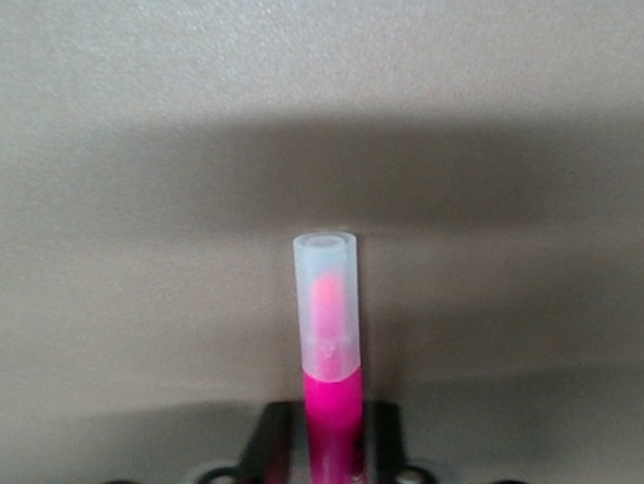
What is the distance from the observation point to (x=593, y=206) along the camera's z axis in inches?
5.22

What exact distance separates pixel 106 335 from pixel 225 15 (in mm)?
86

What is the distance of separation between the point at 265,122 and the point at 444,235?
0.05 meters

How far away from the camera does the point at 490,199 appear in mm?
133

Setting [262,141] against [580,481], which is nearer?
[262,141]

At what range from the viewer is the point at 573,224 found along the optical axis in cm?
13.4

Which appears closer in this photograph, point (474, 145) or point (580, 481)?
point (474, 145)

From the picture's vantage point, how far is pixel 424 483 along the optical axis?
0.12 m

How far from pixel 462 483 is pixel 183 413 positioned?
0.08 meters

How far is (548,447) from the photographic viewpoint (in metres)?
0.15

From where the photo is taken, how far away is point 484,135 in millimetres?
129

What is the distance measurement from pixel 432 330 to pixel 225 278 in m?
0.06

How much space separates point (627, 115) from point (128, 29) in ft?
0.39

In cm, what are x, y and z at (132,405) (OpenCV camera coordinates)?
(-5.1, 4.4, 15.5)

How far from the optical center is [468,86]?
0.414ft

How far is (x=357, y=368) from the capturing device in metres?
0.14

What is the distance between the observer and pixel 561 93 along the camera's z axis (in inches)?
4.94

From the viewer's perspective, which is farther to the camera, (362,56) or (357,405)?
(357,405)

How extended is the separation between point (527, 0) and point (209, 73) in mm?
74

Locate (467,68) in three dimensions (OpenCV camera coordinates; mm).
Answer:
(34, -40, 125)

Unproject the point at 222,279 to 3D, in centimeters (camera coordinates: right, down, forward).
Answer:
(-2.5, 1.0, 14.3)
